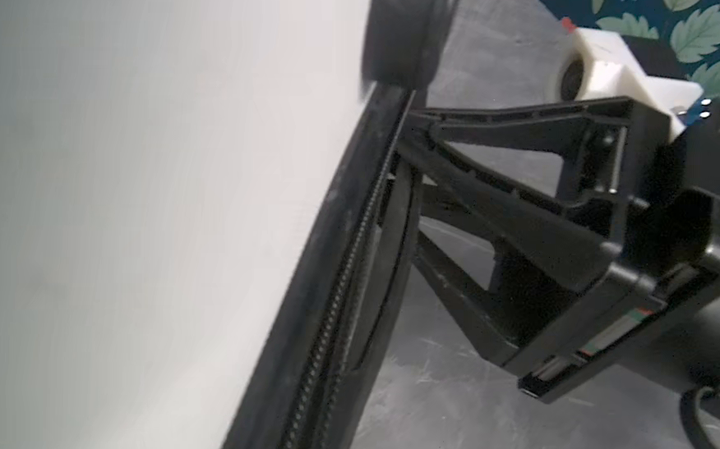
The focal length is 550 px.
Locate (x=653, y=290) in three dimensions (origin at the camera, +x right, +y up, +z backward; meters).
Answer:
(0.089, -0.021, -0.177)

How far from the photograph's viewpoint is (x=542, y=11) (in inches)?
28.69

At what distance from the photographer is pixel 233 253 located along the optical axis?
6.3cm

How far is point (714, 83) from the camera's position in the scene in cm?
63.2

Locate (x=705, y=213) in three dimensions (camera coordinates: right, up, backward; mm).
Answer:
(102, 1, -178)

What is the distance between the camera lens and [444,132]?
19.8 cm

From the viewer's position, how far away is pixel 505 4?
2.303 ft

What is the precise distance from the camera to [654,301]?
17.7 centimetres

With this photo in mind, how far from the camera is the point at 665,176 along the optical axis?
0.189 m

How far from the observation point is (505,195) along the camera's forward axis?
18.3cm

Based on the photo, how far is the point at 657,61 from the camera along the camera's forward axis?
26.0 centimetres
